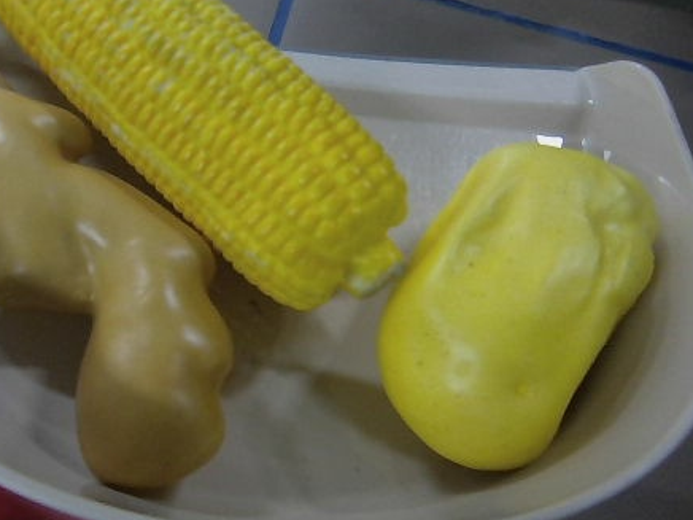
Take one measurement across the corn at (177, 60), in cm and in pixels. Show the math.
Actual size ≈ 4.7 cm
Edge pixels: (103, 135), (230, 8)
Size in pixels = √((230 - 103)² + (135 - 8)²) = 180 px
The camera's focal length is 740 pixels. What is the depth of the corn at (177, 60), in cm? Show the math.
Distance from the camera = focal length × actual size / size in pixels = 740 × 4.7 / 180 = 19.3 cm
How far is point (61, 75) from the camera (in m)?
0.198
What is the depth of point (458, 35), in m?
0.556
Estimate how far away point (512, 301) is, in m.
0.169
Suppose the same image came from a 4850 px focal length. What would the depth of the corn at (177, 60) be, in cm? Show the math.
Distance from the camera = focal length × actual size / size in pixels = 4850 × 4.7 / 180 = 126.6 cm
